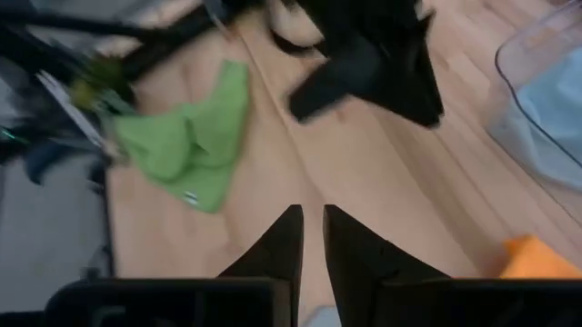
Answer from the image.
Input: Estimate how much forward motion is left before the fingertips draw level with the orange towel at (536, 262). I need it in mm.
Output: 116 mm.
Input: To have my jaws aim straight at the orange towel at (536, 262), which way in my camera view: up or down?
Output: Down.
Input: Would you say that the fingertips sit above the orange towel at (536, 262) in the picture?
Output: Yes.
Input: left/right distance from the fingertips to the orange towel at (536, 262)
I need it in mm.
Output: Right 209 mm.
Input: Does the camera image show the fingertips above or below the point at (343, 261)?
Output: Above.
